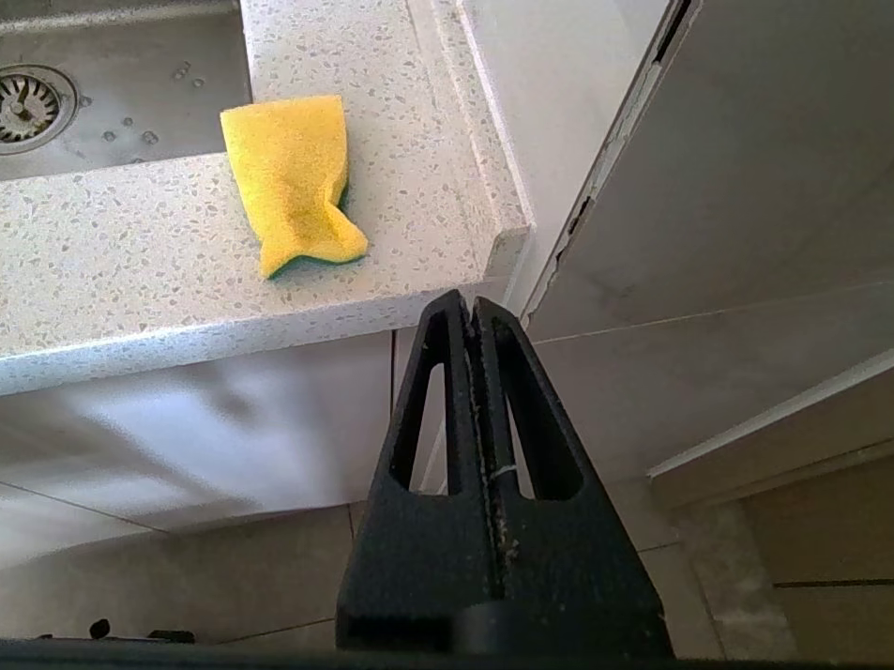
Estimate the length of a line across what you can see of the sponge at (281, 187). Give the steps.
True size ≈ 5.0 cm
Endpoints: (240, 195), (348, 175)
Size in the image = √((348 - 240)² + (195 - 175)²) = 110 px
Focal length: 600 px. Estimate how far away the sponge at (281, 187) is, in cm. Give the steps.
Distance = focal length · true size / size in the image = 600 · 5.0 / 110 = 27.3 cm
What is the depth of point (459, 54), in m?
0.30
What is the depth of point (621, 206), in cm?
22.3
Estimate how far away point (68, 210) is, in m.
0.28
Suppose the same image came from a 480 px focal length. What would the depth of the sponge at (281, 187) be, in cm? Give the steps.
Distance = focal length · true size / size in the image = 480 · 5.0 / 110 = 21.8 cm
